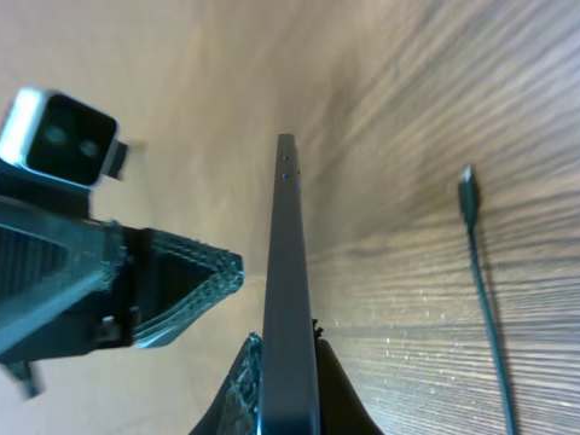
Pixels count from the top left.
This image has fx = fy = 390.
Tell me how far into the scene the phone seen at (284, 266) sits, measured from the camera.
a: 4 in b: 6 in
a
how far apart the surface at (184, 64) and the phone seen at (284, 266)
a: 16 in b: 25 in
b
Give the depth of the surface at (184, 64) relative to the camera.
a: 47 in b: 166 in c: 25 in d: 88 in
c
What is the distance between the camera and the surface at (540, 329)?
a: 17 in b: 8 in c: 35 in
b
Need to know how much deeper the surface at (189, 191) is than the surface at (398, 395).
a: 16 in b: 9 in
a
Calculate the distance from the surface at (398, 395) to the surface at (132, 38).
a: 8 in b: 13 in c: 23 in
c
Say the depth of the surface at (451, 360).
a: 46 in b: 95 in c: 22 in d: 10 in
d
